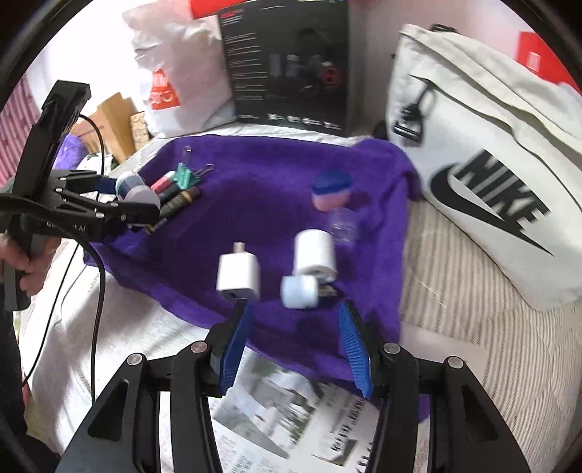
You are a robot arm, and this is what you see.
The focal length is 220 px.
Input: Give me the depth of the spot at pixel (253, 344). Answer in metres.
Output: 0.119 m
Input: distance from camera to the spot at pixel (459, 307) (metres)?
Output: 0.148 m
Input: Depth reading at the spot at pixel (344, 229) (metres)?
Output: 0.172 m
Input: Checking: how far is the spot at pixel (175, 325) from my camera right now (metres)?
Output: 0.160 m
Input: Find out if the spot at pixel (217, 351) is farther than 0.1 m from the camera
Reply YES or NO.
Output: NO
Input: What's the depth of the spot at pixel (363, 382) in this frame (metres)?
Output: 0.068 m
